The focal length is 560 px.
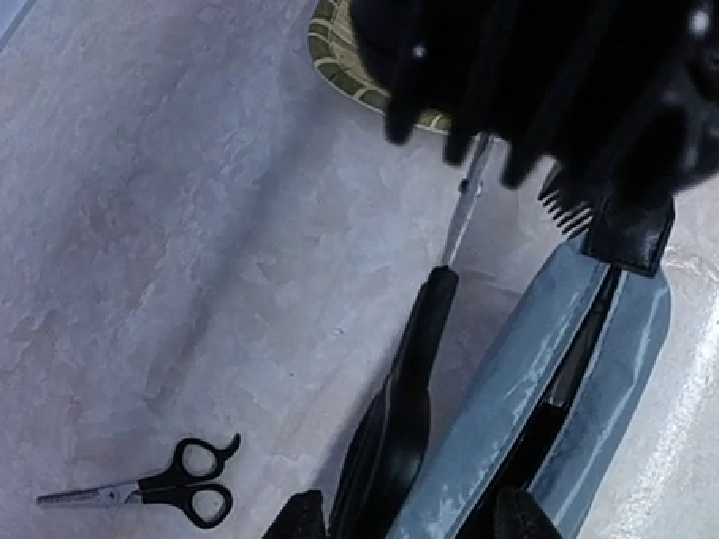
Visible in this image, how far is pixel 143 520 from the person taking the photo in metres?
0.31

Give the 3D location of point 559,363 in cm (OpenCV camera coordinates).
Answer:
(7.5, 3.6, 20.1)

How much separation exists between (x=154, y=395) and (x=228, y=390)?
5.0 centimetres

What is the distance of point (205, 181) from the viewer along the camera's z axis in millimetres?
343

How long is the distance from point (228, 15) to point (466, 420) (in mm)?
320

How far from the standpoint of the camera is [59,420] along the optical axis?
0.33 m

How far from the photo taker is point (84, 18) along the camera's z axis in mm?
398

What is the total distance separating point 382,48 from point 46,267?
15.07 inches

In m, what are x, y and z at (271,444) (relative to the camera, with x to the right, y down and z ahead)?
(-0.050, 0.098, 0.302)

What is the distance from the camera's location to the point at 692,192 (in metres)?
0.29

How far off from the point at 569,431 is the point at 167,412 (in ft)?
0.76

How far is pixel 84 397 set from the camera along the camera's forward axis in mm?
329

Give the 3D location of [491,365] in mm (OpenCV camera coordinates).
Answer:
(51, 38, 213)

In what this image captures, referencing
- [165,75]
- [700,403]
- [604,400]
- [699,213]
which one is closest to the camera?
[604,400]

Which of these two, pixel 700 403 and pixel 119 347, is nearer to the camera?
pixel 700 403

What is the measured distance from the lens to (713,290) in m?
0.27

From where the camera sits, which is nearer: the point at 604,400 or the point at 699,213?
the point at 604,400

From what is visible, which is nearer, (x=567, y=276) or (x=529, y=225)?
(x=567, y=276)

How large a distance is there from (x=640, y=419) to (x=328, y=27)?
0.29 meters

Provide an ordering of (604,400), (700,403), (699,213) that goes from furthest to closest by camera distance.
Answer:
1. (699,213)
2. (700,403)
3. (604,400)

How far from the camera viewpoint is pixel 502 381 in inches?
8.17

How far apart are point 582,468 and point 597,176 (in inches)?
7.05

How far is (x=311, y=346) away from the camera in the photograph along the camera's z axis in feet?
1.01
